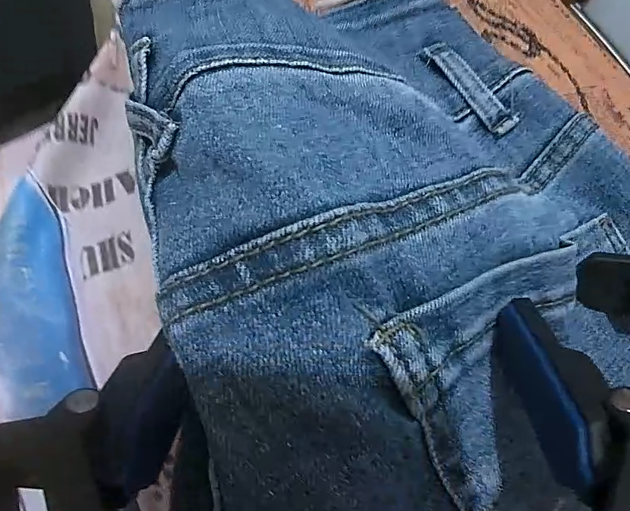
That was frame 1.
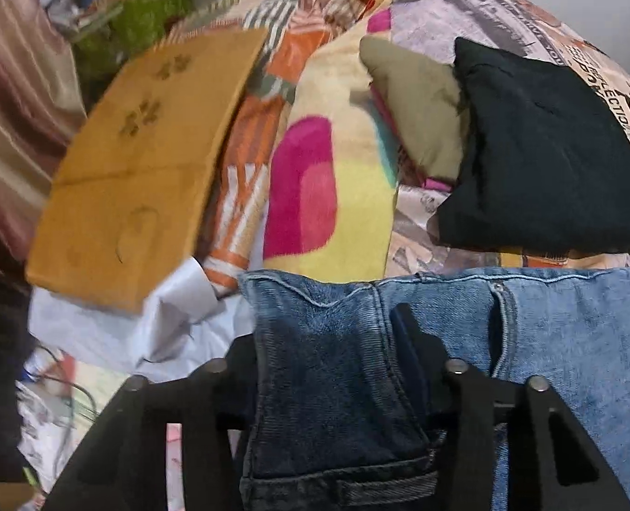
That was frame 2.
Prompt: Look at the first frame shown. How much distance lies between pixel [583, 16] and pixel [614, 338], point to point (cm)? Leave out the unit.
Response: 144.5

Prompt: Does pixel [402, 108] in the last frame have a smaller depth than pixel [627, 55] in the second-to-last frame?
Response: Yes.

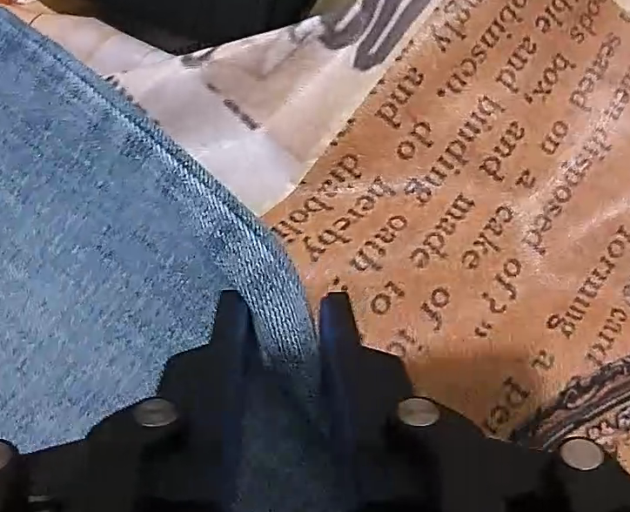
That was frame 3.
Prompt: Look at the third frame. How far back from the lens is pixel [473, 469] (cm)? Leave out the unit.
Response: 6.9

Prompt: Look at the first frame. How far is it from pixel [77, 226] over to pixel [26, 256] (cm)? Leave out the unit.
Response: 2.6

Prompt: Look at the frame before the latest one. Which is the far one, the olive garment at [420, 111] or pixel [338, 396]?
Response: olive garment at [420, 111]

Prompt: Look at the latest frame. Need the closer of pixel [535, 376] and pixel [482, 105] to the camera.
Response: pixel [535, 376]

